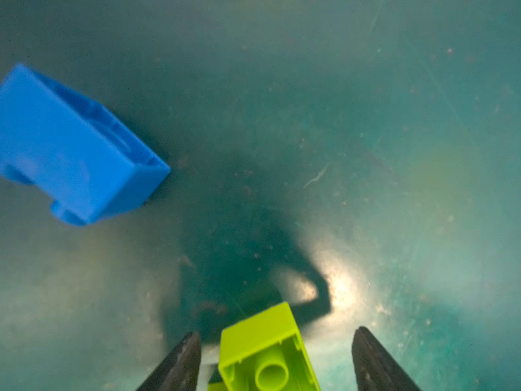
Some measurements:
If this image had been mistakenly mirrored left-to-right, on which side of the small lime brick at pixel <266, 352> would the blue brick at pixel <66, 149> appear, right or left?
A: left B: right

B

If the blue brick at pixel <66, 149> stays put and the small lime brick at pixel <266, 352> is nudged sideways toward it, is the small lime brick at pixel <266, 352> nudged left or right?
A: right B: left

B

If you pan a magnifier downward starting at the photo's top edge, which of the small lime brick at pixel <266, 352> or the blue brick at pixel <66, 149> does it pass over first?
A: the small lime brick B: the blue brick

B

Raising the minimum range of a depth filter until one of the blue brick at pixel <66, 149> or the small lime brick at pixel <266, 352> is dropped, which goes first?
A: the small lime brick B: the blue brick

B

